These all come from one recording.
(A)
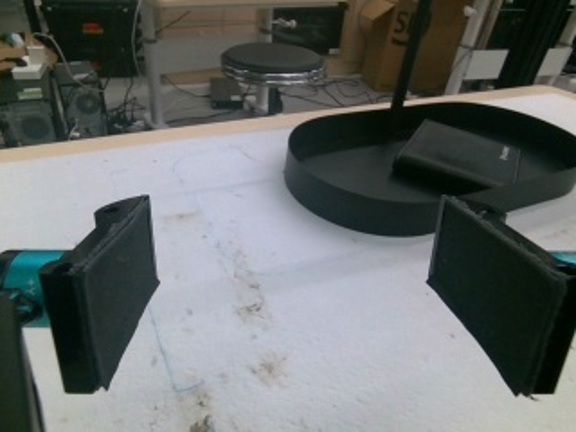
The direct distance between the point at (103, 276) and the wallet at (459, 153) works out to 36.6 cm.
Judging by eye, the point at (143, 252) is 9.2 cm from the camera.
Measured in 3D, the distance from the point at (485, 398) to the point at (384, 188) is 19.1 cm.
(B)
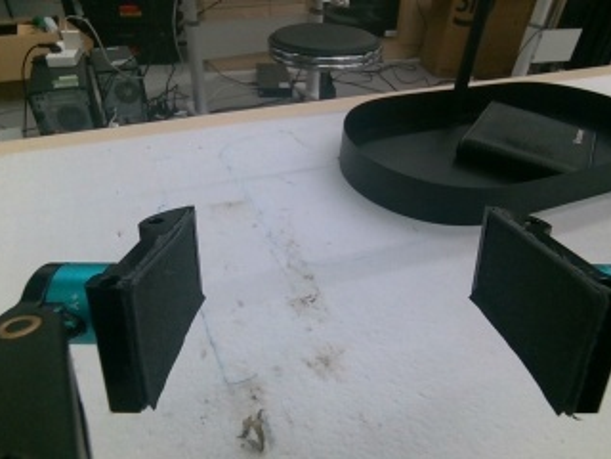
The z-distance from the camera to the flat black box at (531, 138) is 35.6 cm.
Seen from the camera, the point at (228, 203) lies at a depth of 29.0 cm.
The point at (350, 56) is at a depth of 108.0 cm.
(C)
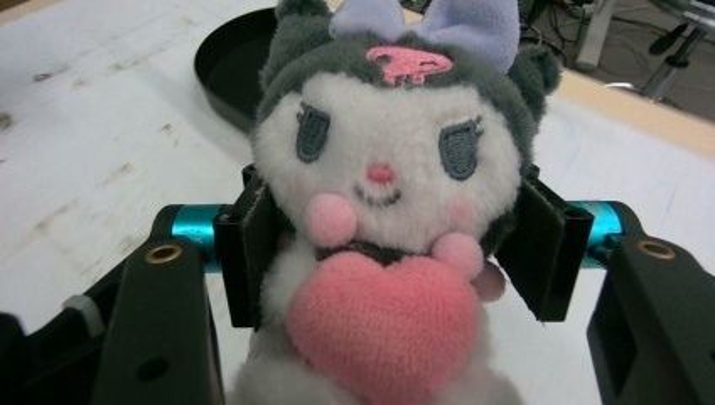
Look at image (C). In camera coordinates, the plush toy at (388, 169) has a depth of 8.0 cm.
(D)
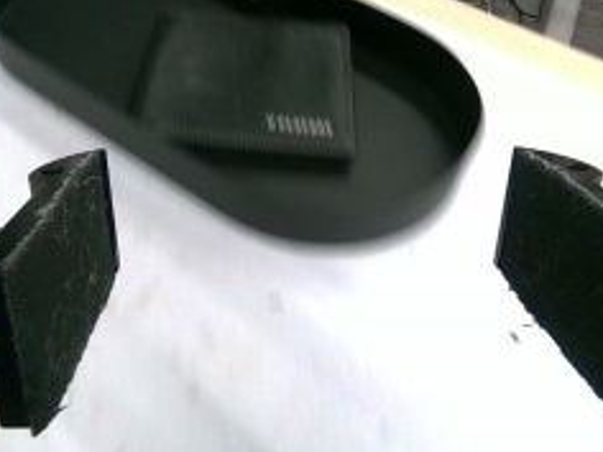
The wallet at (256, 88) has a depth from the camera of 27.7 cm.
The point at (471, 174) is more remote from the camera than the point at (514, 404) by 7.1 cm.
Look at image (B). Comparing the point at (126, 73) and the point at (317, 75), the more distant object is the point at (126, 73).
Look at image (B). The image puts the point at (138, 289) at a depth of 7.3 cm.
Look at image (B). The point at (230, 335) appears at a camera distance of 20.0 cm.
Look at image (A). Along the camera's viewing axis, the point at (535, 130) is 42.9 cm out.
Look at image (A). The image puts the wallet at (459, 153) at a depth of 37.5 cm.
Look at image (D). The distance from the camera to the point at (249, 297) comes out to 22.8 cm.
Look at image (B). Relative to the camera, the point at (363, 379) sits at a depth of 18.4 cm.
